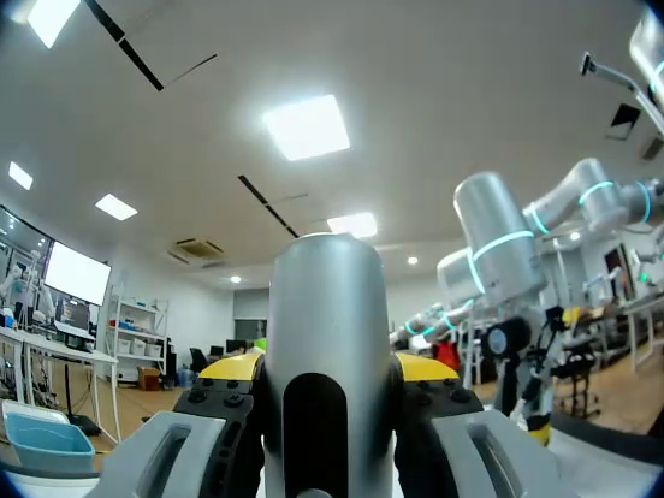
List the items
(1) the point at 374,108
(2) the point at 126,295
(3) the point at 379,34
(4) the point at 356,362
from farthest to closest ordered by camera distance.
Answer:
(2) the point at 126,295, (1) the point at 374,108, (3) the point at 379,34, (4) the point at 356,362

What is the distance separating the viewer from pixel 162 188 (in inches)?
97.23

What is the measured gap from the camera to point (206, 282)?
539.0 cm

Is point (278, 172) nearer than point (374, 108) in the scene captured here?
No

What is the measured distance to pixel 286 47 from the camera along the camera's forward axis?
125.0cm

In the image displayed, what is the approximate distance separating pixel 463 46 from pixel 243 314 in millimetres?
6121

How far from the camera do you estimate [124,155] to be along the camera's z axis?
1.860 meters

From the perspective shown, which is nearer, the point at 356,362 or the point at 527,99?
the point at 356,362

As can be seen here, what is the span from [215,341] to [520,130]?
6.592 m

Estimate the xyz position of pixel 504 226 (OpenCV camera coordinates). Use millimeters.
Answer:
(227, -29, 279)

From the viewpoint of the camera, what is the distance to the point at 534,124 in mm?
1641

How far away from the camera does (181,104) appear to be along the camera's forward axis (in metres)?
1.520

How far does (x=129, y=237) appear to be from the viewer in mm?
3479

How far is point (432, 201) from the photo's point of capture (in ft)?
9.778

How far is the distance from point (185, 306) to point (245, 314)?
145.5 cm

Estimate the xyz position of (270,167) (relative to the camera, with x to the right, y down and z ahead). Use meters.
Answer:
(-0.616, -0.806, 2.393)

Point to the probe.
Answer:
(327, 298)

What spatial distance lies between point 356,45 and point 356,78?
28.4 cm
